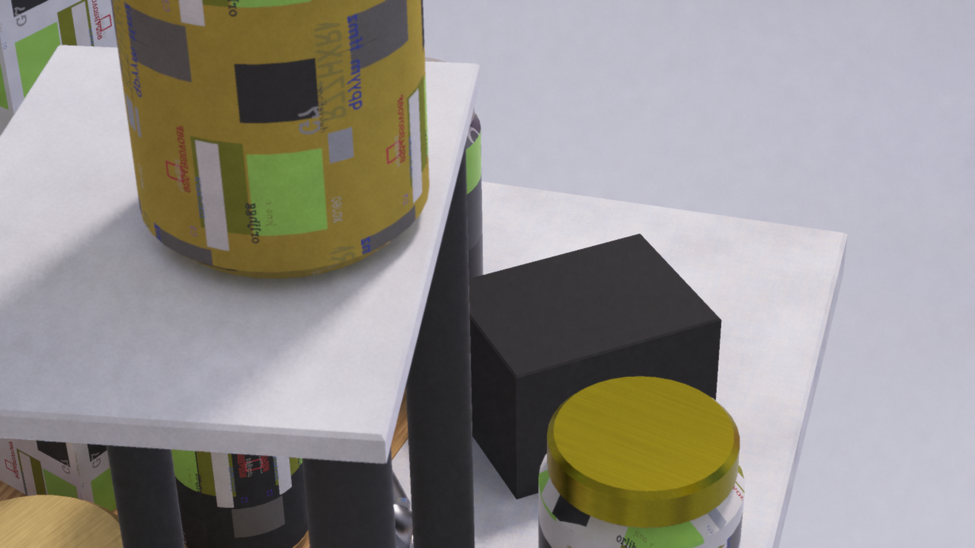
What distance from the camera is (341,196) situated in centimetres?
43.1

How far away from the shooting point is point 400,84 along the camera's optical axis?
0.429m

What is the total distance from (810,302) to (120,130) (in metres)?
0.462

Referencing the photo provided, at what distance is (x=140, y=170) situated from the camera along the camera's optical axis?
44.3 centimetres

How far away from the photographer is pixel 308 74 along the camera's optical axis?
410 mm

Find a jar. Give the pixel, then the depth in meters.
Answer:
[640,469], 0.582 meters

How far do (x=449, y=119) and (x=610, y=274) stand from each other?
0.989 feet

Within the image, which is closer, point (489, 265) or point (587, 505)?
point (587, 505)

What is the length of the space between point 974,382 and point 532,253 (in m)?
1.479

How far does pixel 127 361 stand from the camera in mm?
420

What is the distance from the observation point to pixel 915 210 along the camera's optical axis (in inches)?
102.42

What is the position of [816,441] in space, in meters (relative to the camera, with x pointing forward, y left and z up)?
(2.198, -0.380, -0.194)

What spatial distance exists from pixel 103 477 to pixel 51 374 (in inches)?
13.98

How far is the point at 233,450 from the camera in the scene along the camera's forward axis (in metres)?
0.404

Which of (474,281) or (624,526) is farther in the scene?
(474,281)

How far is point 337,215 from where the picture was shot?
1.420ft

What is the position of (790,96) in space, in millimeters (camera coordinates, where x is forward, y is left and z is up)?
(2867, -457, 268)

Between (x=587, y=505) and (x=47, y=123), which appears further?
(x=587, y=505)
